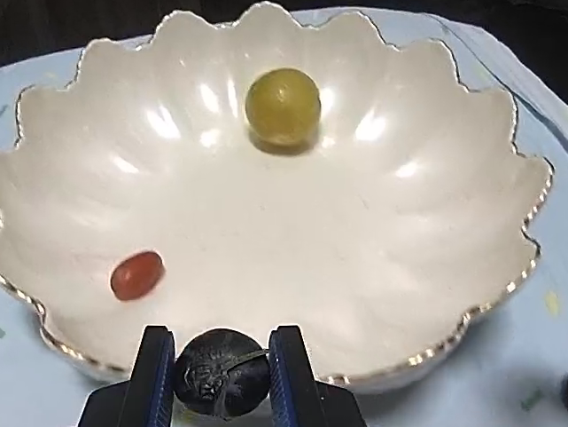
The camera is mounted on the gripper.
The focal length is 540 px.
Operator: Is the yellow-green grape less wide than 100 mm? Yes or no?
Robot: Yes.
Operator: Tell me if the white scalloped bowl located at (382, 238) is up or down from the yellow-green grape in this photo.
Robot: Down.
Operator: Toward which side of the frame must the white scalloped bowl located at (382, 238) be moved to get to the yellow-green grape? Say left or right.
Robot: Left.
